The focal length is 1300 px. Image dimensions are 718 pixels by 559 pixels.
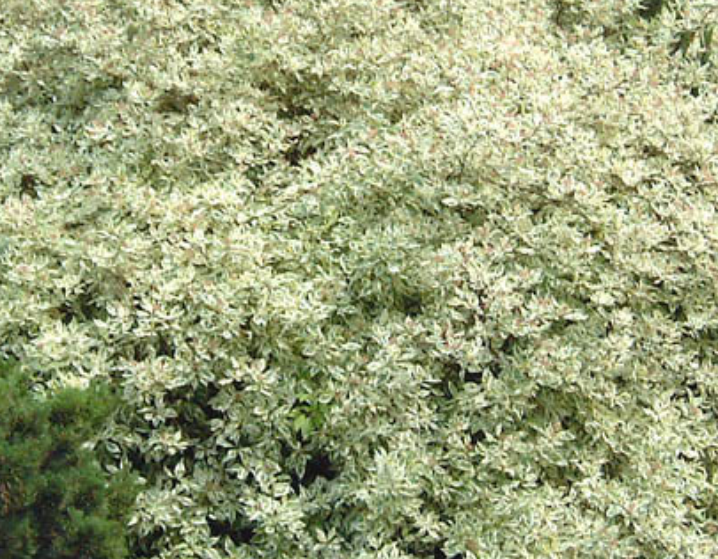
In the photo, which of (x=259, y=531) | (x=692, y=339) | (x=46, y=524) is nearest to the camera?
(x=46, y=524)

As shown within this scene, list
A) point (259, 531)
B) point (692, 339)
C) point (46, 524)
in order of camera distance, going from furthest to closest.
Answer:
point (692, 339)
point (259, 531)
point (46, 524)

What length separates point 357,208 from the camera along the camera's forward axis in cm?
532

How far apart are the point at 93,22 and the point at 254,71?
729mm

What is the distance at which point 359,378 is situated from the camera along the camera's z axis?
492cm

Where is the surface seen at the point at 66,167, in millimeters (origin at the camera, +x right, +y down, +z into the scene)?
(-1220, -465, 5379)

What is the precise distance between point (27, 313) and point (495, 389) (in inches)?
70.3

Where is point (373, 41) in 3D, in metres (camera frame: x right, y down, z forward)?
(0.06, -1.02, 5.57)

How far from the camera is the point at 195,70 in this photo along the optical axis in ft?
17.7

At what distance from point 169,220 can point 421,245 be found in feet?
3.26

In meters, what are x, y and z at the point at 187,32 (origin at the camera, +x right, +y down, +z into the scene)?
(-0.75, -1.07, 5.61)

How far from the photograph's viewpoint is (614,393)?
5248 mm

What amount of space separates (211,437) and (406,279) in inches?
38.5

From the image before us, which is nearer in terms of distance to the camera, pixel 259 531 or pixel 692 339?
pixel 259 531

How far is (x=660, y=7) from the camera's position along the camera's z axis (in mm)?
6730

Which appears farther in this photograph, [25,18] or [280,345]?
[25,18]

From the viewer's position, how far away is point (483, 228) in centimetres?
518

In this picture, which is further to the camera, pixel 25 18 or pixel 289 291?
pixel 25 18

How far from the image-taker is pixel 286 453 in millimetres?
5280

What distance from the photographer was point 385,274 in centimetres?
517

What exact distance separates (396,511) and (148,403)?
3.29ft

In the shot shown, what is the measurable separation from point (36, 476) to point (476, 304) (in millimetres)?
1781

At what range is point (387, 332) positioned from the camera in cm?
495
